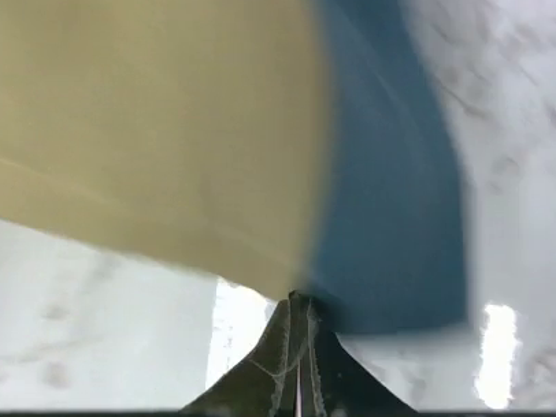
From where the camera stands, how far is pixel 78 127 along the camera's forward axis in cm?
24.5

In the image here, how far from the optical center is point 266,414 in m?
0.073

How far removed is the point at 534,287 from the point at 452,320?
34mm

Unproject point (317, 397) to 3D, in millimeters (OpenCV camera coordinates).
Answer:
(6, 30, 82)

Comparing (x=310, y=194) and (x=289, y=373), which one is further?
(x=310, y=194)

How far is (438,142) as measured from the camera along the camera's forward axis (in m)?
0.216

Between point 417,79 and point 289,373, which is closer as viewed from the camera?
point 289,373

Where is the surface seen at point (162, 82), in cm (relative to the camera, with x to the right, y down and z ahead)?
(-5.0, -5.4, 23.9)

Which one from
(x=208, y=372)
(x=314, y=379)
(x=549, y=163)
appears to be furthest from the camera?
(x=208, y=372)

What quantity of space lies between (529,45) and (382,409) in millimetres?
187

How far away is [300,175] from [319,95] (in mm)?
34

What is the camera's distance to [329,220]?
0.220m

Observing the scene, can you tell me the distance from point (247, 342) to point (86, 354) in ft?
0.264

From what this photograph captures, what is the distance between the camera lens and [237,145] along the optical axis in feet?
0.758

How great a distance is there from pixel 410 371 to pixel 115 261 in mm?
143

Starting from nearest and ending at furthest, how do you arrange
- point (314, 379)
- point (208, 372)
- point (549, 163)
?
point (314, 379)
point (549, 163)
point (208, 372)

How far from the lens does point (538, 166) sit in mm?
208

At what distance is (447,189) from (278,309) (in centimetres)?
10.7

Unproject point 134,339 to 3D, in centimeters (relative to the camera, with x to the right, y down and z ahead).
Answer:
(-6.6, 6.1, 24.9)

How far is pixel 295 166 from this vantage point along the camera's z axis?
0.226 meters

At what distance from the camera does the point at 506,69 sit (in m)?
0.214

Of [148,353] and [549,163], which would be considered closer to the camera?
[549,163]

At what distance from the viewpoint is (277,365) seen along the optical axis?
0.319 feet
